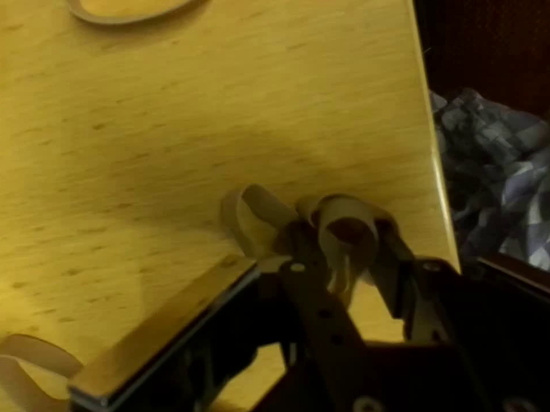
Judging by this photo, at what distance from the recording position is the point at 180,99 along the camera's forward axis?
16.3 cm

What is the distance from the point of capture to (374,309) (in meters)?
0.186

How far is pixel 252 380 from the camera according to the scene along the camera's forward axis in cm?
20.4

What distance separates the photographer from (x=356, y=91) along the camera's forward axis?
15.7cm

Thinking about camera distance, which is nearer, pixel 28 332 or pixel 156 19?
pixel 156 19

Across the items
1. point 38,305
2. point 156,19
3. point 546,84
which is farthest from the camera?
point 546,84

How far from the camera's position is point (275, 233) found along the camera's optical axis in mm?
176

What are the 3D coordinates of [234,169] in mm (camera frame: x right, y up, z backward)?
(-16, 15, -170)

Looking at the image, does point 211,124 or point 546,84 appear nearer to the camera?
point 211,124

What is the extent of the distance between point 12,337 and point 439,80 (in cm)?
36.8

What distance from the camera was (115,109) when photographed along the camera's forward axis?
16.6 centimetres

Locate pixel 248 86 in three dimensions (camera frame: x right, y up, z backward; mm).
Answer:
(-10, 45, -159)

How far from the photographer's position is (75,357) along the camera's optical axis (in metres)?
0.207

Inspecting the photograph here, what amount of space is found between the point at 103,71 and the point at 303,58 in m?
0.077

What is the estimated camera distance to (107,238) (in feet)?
0.606

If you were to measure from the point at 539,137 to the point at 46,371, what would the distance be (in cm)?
29.3

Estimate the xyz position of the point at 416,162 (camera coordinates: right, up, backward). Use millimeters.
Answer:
(55, 17, -164)

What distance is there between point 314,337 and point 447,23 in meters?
0.362

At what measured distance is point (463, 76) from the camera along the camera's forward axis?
0.353 m

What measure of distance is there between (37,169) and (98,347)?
3.54 inches

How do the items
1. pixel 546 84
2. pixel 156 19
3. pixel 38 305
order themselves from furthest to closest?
pixel 546 84 → pixel 38 305 → pixel 156 19

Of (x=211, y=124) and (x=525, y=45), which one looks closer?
(x=211, y=124)

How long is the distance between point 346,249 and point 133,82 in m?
0.104
